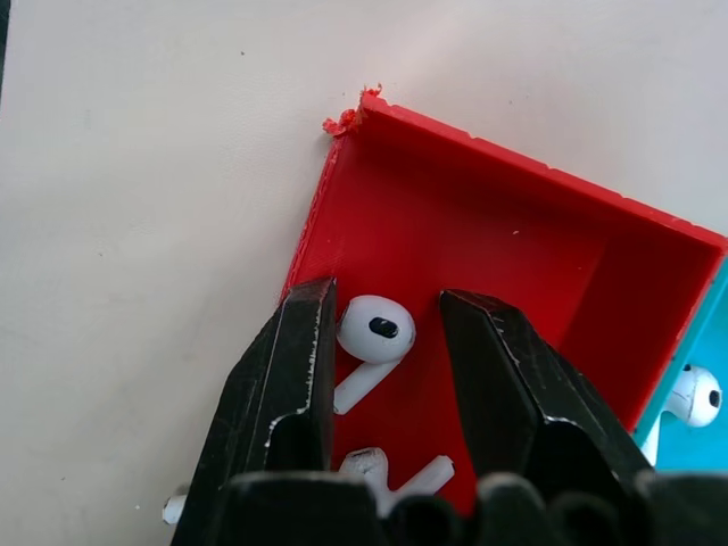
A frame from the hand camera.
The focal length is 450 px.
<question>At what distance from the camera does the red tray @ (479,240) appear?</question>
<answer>It's 10.2 centimetres away.</answer>
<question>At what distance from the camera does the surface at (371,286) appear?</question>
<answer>It's 10.3 centimetres away.</answer>
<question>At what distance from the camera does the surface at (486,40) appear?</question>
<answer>It's 9.8 centimetres away.</answer>
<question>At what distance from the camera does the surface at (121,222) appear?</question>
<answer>It's 10.2 centimetres away.</answer>
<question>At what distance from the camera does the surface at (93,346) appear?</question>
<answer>It's 10.7 centimetres away.</answer>
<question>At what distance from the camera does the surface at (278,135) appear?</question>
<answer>It's 10.0 centimetres away.</answer>
